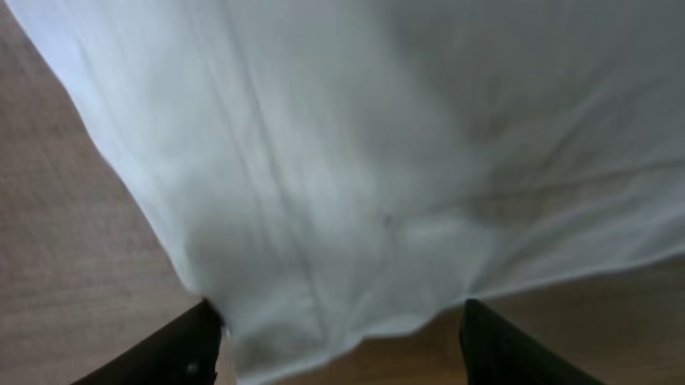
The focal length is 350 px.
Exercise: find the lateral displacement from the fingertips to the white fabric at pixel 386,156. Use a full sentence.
To be in line with the white fabric at pixel 386,156, the fingertips should slide 0.011 m right.
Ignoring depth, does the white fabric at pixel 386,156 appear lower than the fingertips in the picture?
No.
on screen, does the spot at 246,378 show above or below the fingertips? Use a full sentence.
In the camera image, the spot at 246,378 is below the fingertips.
